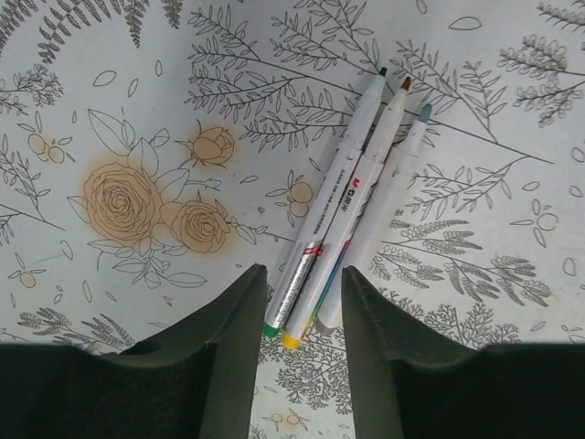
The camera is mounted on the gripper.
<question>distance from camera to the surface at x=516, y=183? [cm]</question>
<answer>15.9</answer>
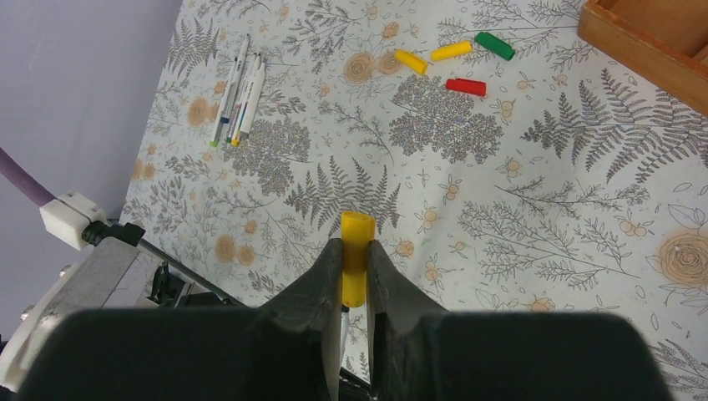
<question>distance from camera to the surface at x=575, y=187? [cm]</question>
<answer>32.4</answer>
